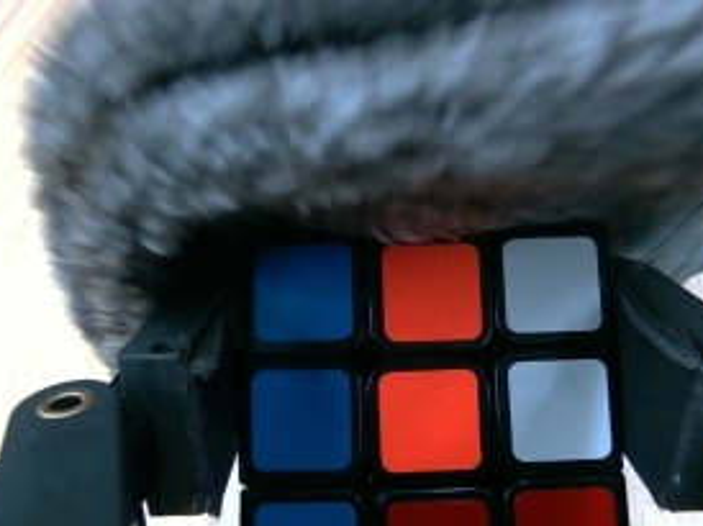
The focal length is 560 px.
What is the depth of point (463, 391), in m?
0.09
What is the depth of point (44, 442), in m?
0.06
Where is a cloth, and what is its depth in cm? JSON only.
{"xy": [455, 116], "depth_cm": 6.3}
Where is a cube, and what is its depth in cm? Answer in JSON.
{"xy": [429, 416], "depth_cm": 8.5}
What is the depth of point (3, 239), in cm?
25.7
